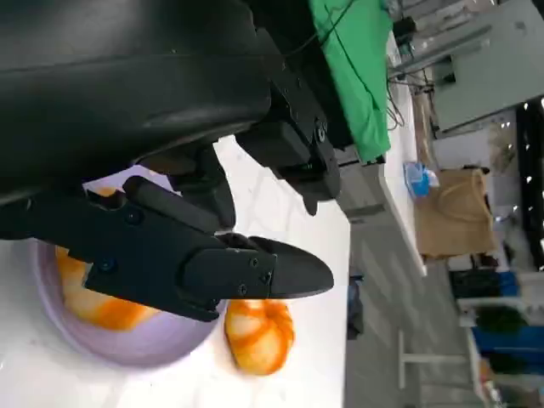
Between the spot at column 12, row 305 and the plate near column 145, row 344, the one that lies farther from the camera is the plate near column 145, row 344.
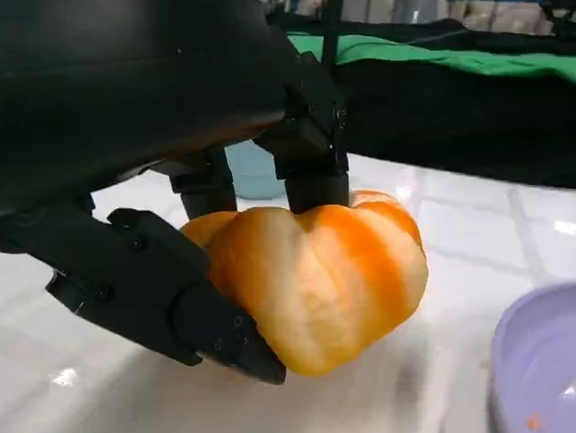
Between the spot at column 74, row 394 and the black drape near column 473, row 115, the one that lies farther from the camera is the black drape near column 473, row 115.
